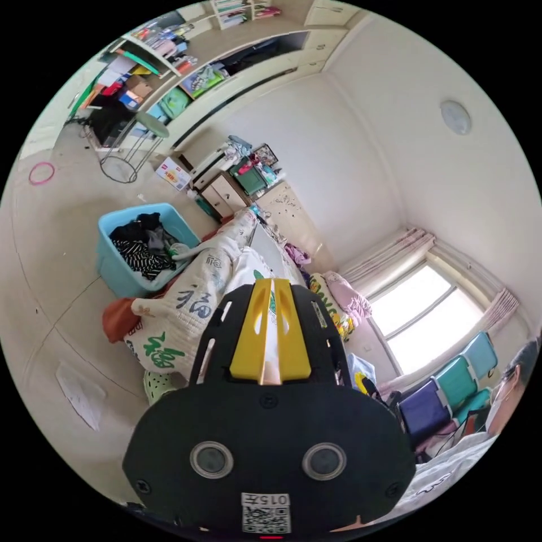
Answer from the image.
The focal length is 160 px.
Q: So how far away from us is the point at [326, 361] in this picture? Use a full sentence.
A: The depth of the point at [326, 361] is 64 mm.
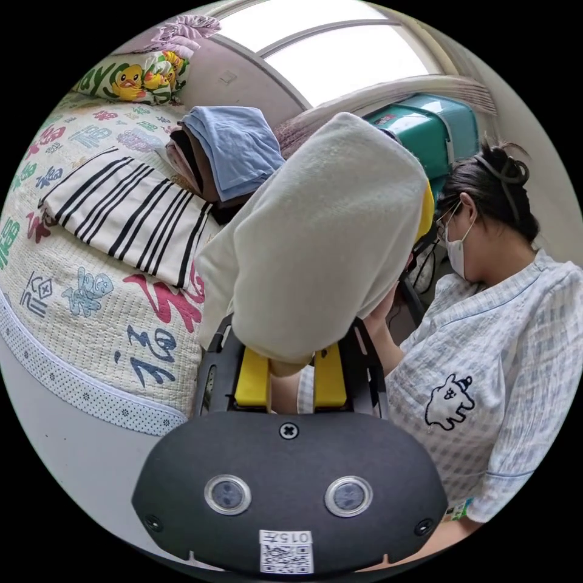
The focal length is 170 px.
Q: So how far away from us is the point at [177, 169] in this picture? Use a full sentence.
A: The depth of the point at [177, 169] is 146 mm.
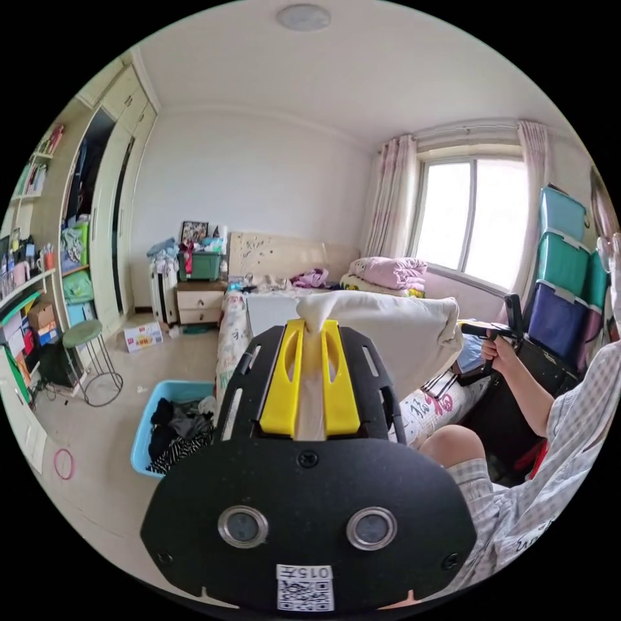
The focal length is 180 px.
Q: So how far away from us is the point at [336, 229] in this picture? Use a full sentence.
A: The depth of the point at [336, 229] is 2403 mm.
